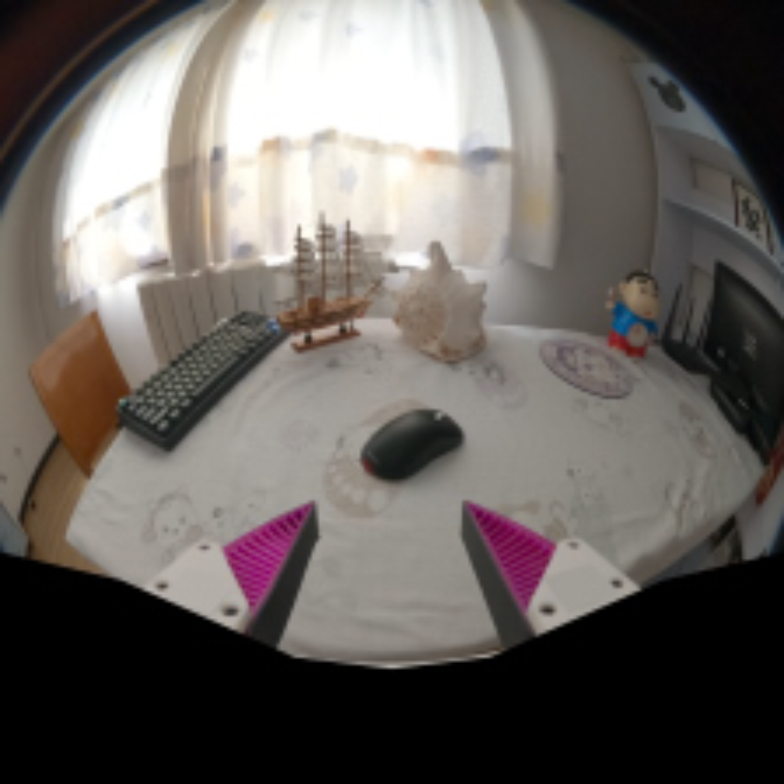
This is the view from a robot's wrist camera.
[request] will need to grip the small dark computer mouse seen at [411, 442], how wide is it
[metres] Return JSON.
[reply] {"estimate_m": 0.054}
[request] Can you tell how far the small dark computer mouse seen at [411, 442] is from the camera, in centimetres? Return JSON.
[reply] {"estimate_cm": 32.8}
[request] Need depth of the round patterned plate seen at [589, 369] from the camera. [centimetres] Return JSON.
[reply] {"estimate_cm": 52.9}
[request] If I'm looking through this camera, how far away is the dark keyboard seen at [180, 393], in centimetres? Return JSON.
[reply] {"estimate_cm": 35.0}
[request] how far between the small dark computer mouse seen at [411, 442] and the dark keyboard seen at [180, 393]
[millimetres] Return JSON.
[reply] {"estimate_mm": 319}
